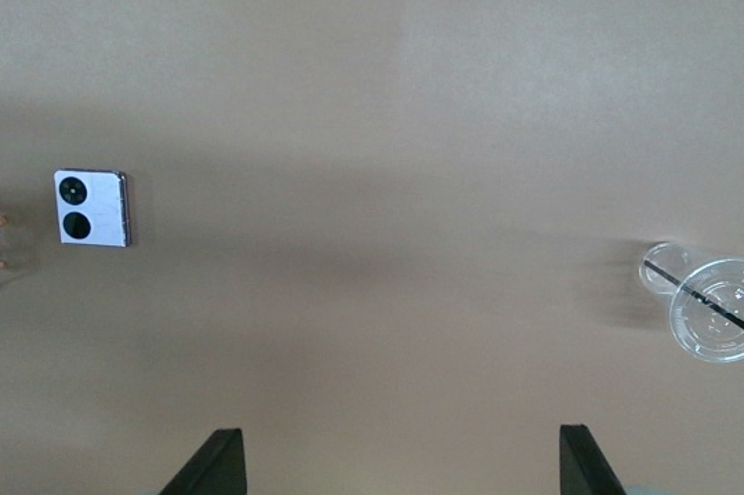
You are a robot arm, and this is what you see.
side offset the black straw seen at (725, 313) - 27.6 centimeters to the right
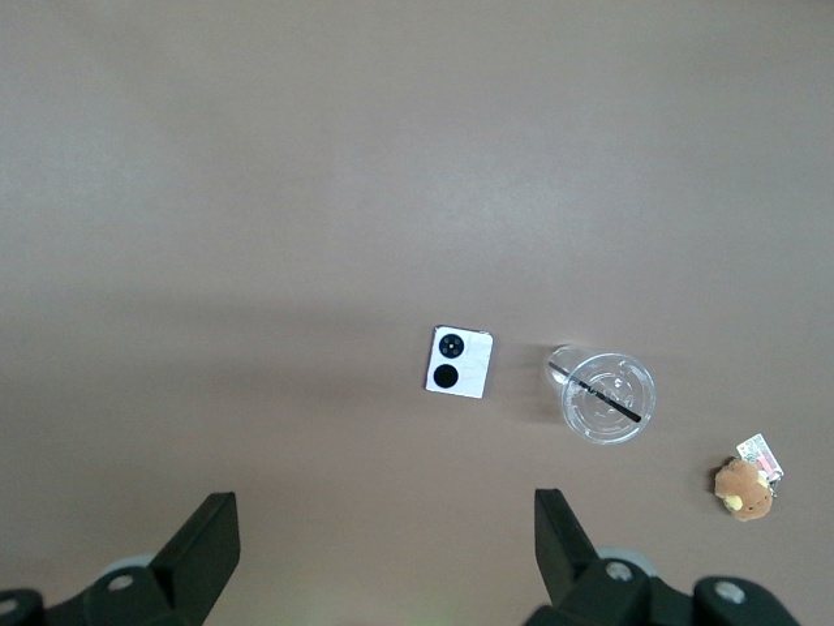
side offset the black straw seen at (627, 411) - 22.4 centimeters to the right
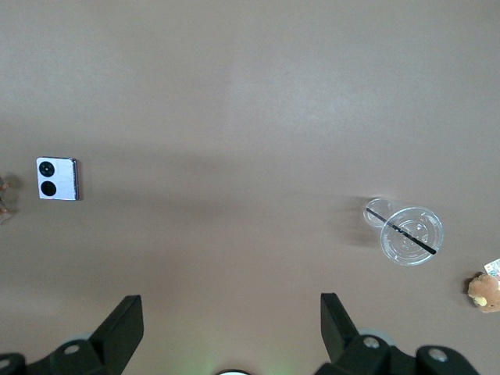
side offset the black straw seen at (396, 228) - 26.1 centimeters to the right
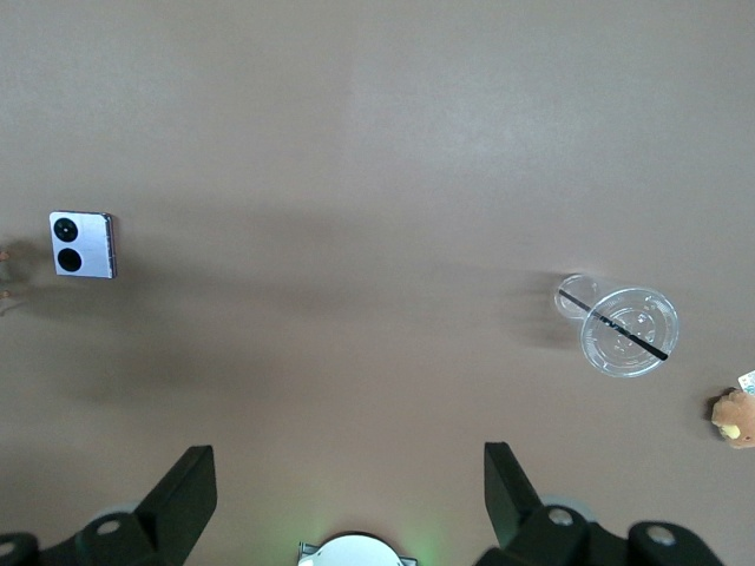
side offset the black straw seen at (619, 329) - 27.1 centimeters to the right
